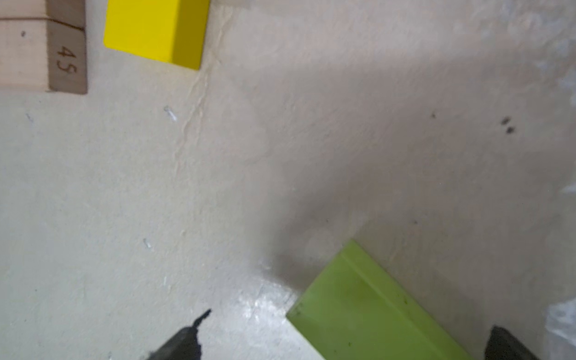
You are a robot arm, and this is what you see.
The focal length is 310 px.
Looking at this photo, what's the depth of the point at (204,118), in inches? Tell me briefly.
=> Relative to the camera, the point at (204,118) sits at a depth of 5.0 in.
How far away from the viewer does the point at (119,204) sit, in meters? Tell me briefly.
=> The point at (119,204) sits 0.150 m from the camera.
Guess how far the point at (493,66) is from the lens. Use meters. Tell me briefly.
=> The distance from the camera to the point at (493,66) is 0.083 m.
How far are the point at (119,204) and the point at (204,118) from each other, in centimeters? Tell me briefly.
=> distance from the point at (119,204) to the point at (204,118) is roughly 5.6 cm
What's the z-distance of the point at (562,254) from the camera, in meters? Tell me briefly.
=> Looking through the camera, the point at (562,254) is about 0.081 m away.
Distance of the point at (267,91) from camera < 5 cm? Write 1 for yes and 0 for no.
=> 0
